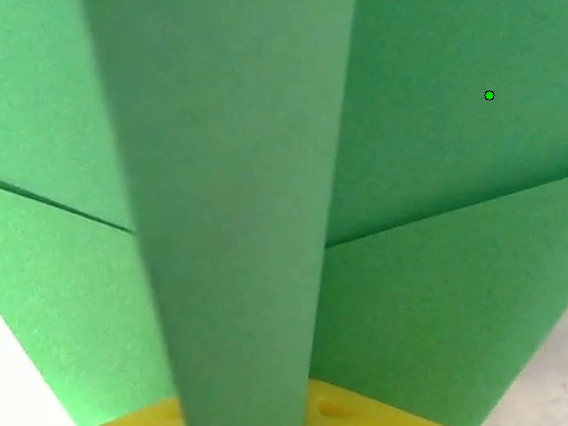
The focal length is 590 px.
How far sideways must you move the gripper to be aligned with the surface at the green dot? The side-to-side move that centers the gripper on the surface at the green dot is 27 mm to the right.
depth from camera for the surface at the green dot Along the camera's viewing axis, the surface at the green dot is 72 mm out.
